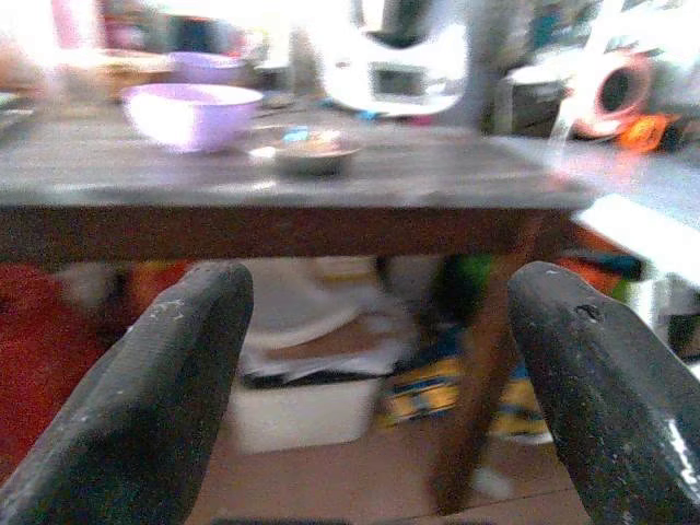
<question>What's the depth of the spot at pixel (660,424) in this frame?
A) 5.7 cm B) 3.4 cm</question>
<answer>A</answer>
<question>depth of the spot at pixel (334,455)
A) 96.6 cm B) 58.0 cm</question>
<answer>A</answer>
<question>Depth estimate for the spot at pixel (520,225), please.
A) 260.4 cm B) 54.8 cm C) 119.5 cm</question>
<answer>B</answer>
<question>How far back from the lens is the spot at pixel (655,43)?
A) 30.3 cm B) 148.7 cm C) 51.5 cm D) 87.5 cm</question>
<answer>D</answer>
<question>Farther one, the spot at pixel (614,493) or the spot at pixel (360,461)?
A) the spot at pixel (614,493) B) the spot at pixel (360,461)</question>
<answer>B</answer>
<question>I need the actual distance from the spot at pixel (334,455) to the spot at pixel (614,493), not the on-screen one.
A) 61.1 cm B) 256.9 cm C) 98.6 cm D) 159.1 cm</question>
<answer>C</answer>
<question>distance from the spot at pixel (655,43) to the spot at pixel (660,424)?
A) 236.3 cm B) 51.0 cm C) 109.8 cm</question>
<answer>C</answer>
